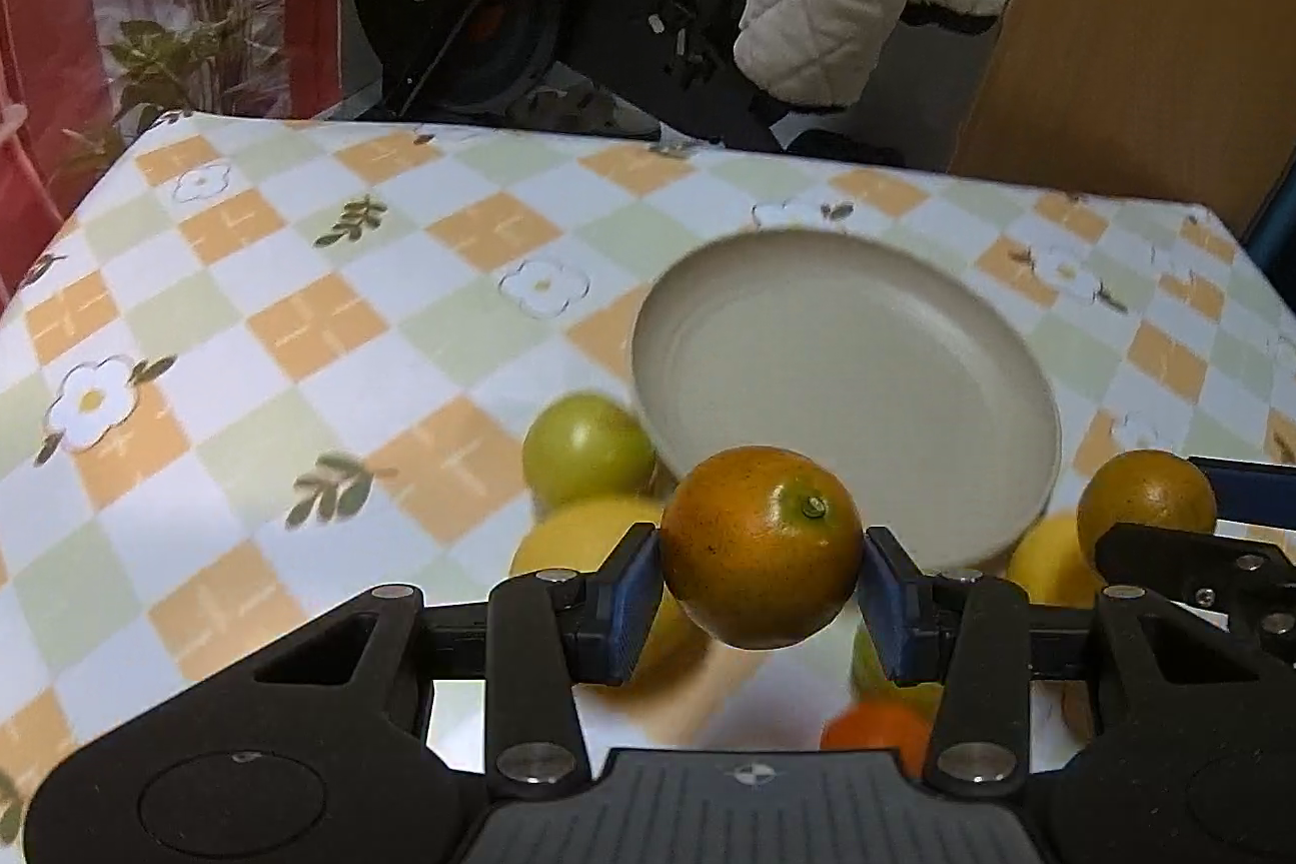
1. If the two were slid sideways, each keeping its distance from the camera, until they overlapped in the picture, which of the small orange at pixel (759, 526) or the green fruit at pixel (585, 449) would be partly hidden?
the green fruit
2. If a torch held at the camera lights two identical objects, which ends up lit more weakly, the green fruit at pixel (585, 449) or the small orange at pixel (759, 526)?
the green fruit
